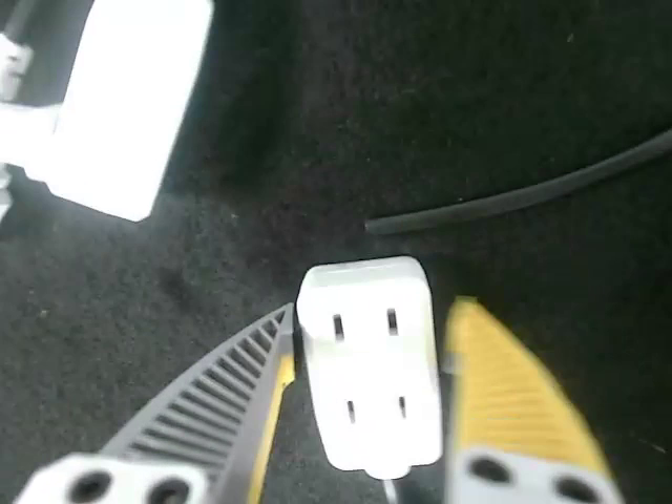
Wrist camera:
What depth would a depth sensor at the camera report for the spot at [49, 200]? Answer in centimeters. Roughly is fine. Spell it out.
thirteen centimetres

From where this photo was taken, how far away is the spot at [344, 347]? Answer in centimeters. Roughly is fine. Spell it out.
ten centimetres

Say which is nearer to the lens: the spot at [429, 459] or the spot at [22, 356].
the spot at [429, 459]

Roughly how far is the spot at [429, 459] from the spot at [51, 488] in the actual scene? Answer in centimeters. Roughly is fine. Spell it out.
eight centimetres

Is it more than 3.1 centimetres from the camera to the spot at [51, 488]?
yes

Looking at this photo, what's the depth of the spot at [545, 90]? Answer in centimeters. Roughly is fine. Spell it out.
eleven centimetres

